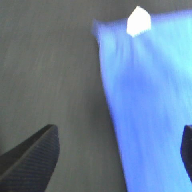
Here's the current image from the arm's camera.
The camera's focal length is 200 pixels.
Do you know how wide the tag at (137,20) is, in centimetres? Answer in a sentence. Answer: I'd estimate 3.3 cm.
